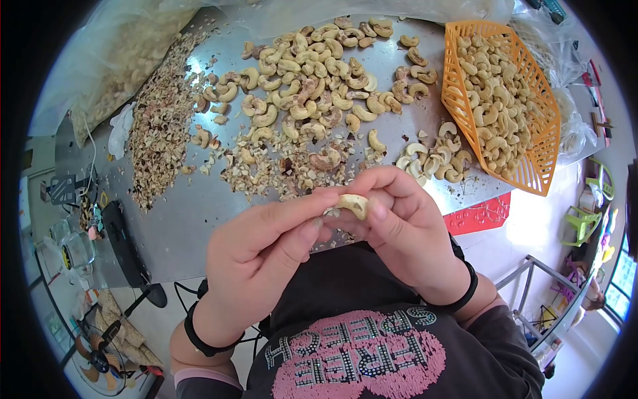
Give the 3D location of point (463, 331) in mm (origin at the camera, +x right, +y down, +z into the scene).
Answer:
(143, 130, 159)

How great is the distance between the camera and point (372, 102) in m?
0.185

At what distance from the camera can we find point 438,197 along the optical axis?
0.727 feet

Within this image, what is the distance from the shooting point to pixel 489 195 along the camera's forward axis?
0.223 m

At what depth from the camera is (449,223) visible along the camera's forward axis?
463mm

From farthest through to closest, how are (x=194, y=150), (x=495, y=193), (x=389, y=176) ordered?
(x=495, y=193) > (x=194, y=150) > (x=389, y=176)

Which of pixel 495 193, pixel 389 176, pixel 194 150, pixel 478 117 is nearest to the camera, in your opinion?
pixel 389 176

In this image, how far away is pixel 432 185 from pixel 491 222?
0.444 metres

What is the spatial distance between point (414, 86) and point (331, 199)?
0.169 metres

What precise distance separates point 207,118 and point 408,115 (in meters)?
0.234

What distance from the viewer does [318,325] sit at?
0.211 m

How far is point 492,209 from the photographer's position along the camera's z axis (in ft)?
1.490

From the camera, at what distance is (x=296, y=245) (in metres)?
0.122

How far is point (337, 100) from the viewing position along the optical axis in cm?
18.6

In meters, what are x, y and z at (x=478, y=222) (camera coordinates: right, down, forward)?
(0.412, 0.030, 0.465)

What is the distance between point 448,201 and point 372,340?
0.598 feet

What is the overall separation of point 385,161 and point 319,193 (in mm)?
117

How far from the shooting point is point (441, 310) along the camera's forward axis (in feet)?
0.637

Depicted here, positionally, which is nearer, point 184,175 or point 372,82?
point 372,82

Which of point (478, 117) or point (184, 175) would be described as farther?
point (184, 175)

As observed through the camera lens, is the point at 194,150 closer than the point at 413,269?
No

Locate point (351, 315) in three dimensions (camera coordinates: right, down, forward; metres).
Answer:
(0.024, 0.124, 0.222)

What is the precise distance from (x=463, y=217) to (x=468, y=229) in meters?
0.048
